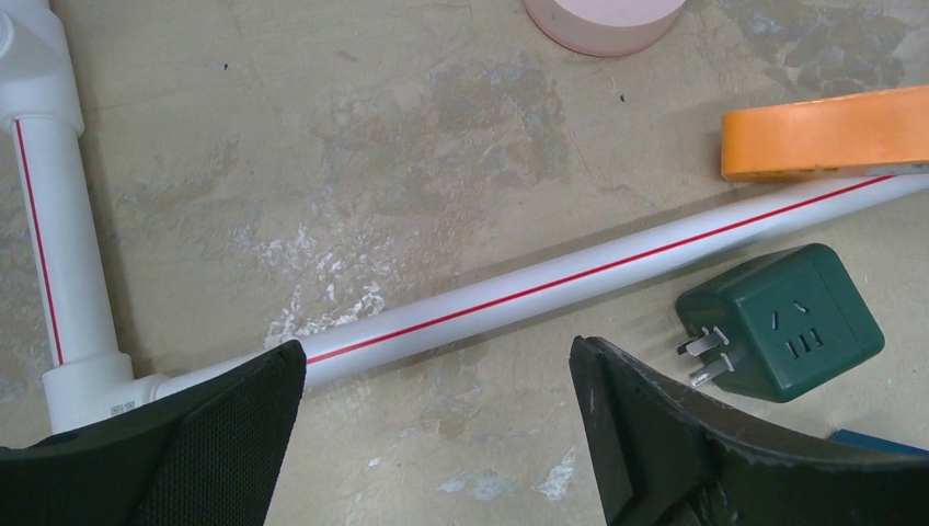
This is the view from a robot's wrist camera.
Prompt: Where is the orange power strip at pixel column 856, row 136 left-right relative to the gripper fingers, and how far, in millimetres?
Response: 179 to the right

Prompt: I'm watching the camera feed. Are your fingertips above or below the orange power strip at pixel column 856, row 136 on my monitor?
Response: below

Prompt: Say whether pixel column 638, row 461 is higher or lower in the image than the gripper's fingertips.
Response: lower

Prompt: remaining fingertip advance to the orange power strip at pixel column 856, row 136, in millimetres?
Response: 100

